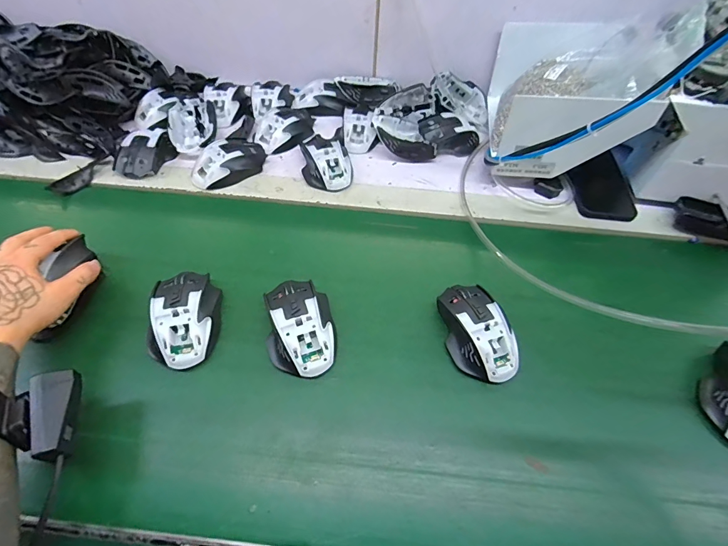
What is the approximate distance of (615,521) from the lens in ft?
1.119

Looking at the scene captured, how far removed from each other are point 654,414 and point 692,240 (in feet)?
0.934

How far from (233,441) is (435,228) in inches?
14.14

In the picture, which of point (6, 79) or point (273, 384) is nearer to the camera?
point (273, 384)

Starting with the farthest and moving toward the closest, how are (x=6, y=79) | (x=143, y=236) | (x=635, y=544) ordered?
(x=6, y=79), (x=143, y=236), (x=635, y=544)

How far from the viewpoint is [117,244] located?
497 millimetres

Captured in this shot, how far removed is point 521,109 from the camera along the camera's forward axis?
1.612ft

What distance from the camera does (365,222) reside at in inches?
20.88

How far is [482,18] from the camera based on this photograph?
61.8 cm

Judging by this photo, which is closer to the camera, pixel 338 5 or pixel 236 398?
pixel 236 398

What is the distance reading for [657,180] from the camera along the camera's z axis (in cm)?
53.5

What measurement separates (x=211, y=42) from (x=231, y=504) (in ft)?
2.318

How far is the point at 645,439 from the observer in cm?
38.3

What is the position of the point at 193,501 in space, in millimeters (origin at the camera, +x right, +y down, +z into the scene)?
(-153, 205, 339)

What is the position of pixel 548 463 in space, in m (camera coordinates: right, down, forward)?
(0.179, 0.185, 0.367)

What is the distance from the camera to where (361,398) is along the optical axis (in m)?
0.394

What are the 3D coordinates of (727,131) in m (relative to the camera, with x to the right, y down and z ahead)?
(0.443, -0.172, 0.461)

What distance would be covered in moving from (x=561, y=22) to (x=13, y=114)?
859 mm

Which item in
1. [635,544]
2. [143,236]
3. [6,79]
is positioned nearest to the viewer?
[635,544]

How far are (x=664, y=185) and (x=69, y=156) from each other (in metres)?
0.888

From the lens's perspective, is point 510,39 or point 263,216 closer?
point 263,216

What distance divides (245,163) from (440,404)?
0.430 m

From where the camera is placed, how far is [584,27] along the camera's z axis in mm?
565
